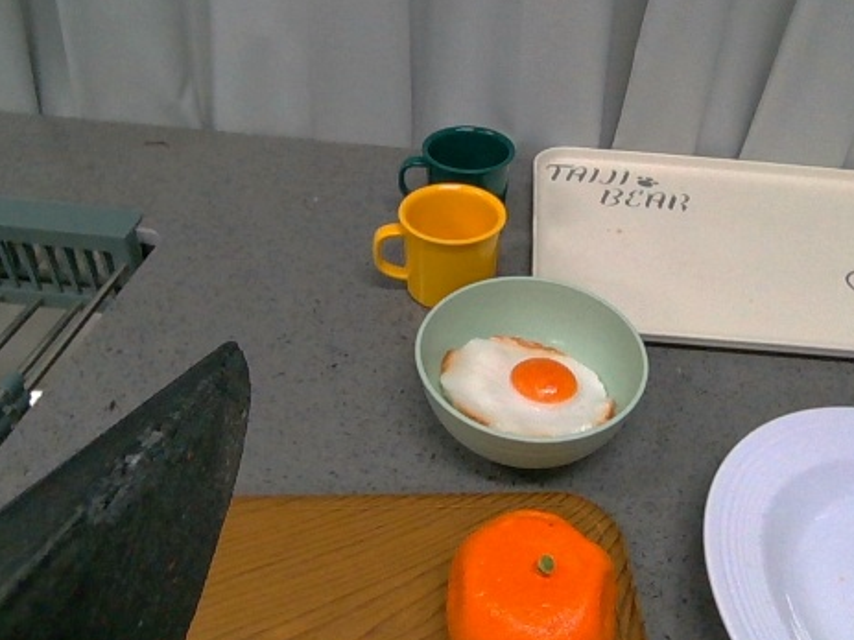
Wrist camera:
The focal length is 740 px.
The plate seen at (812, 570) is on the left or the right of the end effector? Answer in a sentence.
Aligning the TCP with the plate seen at (812, 570) requires a shift to the right.
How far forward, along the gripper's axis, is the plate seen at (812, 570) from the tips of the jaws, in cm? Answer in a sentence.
In the gripper's forward direction, the gap from the tips to the plate seen at (812, 570) measures 15.9 centimetres.
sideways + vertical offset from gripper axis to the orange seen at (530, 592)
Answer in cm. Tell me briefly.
It's 0.9 centimetres right and 20.4 centimetres down.
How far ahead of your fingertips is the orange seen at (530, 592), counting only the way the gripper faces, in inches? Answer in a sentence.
Only counting the approach direction, the orange seen at (530, 592) is forward of the fingertip plane by 4.1 inches.
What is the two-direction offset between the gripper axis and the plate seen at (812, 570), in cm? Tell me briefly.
The gripper should go 16.0 centimetres right and 26.9 centimetres down.
